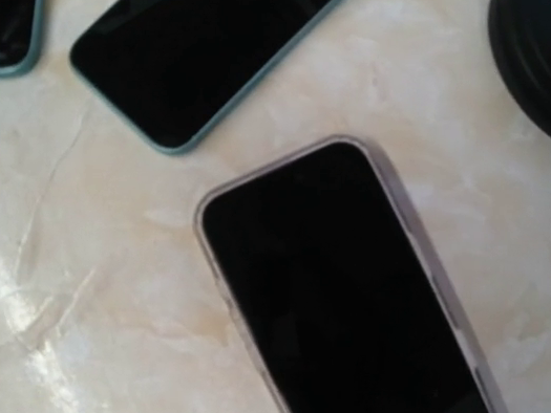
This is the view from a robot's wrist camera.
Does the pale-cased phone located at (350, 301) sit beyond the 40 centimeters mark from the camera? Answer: No
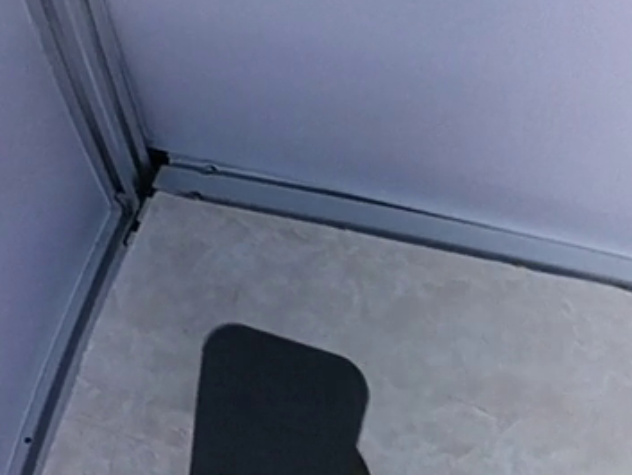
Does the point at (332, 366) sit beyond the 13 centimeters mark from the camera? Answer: Yes
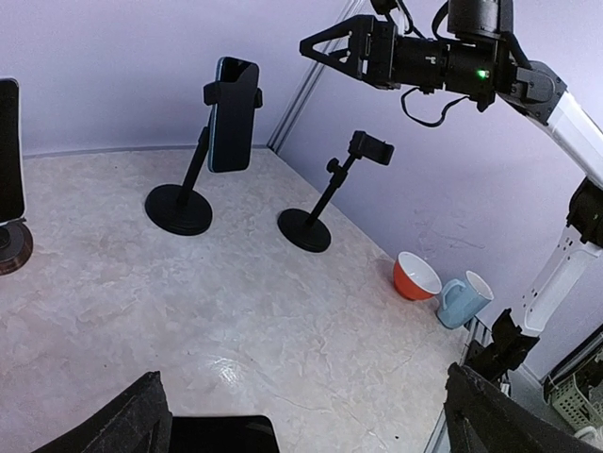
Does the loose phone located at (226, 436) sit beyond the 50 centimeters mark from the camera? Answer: No
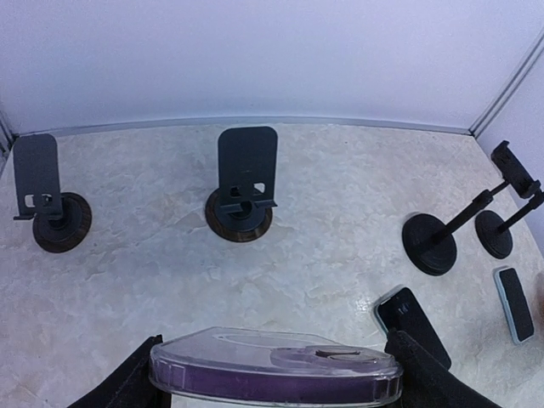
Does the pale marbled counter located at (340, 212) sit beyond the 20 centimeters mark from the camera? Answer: Yes
